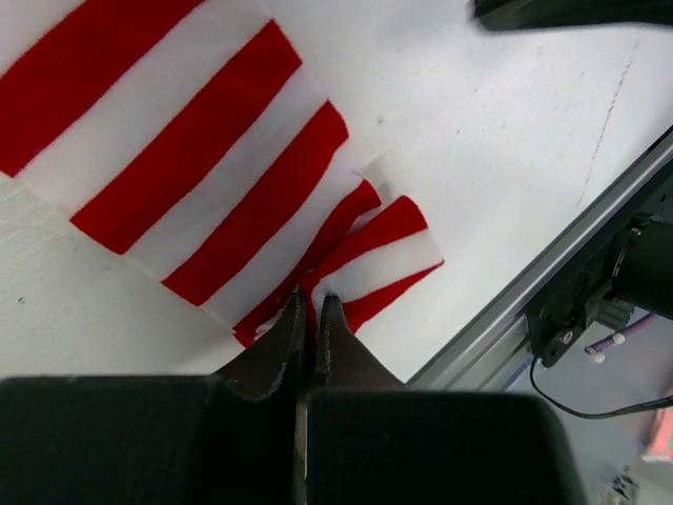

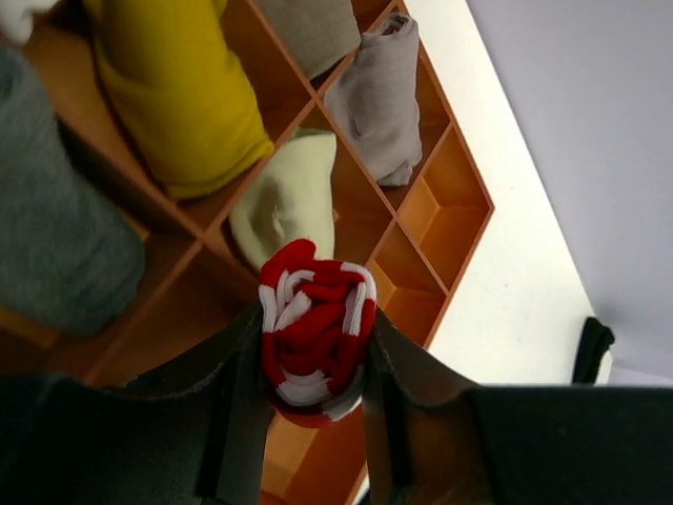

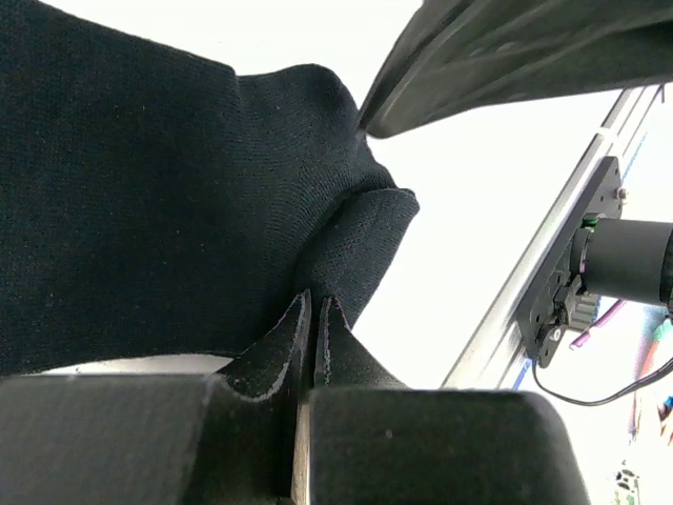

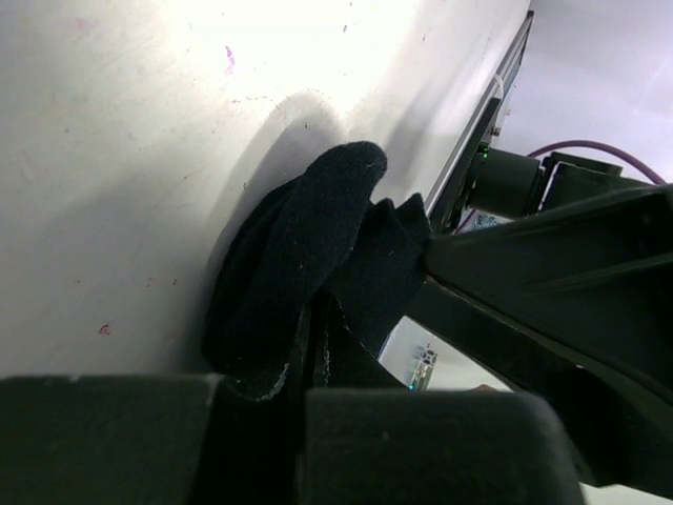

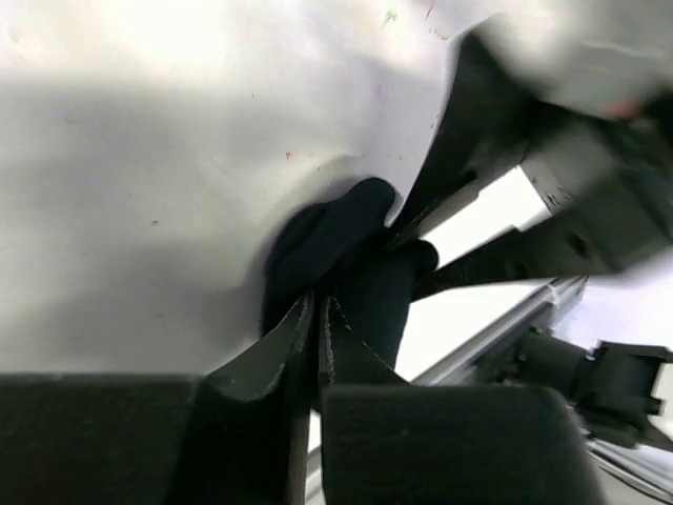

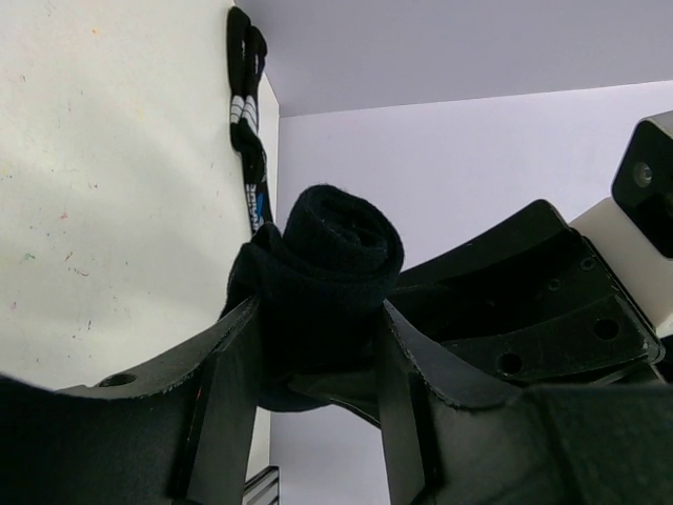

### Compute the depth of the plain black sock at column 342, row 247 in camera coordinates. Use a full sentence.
In camera coordinates, the plain black sock at column 342, row 247 has a depth of 118 mm.

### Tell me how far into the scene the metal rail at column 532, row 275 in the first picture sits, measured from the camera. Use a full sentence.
The metal rail at column 532, row 275 in the first picture has a depth from the camera of 266 mm.

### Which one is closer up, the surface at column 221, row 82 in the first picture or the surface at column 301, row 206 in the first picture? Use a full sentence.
For the surface at column 221, row 82 in the first picture versus the surface at column 301, row 206 in the first picture, closer to the camera is the surface at column 221, row 82 in the first picture.

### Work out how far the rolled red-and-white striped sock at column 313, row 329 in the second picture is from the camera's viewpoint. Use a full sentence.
The camera depth at the rolled red-and-white striped sock at column 313, row 329 in the second picture is 113 mm.

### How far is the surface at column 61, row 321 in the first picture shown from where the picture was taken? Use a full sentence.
The range from the camera to the surface at column 61, row 321 in the first picture shown is 123 mm.

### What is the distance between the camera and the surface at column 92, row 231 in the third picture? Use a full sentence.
The z-distance from the camera to the surface at column 92, row 231 in the third picture is 105 mm.

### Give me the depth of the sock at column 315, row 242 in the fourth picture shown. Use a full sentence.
The camera sees the sock at column 315, row 242 in the fourth picture shown at a depth of 101 mm.

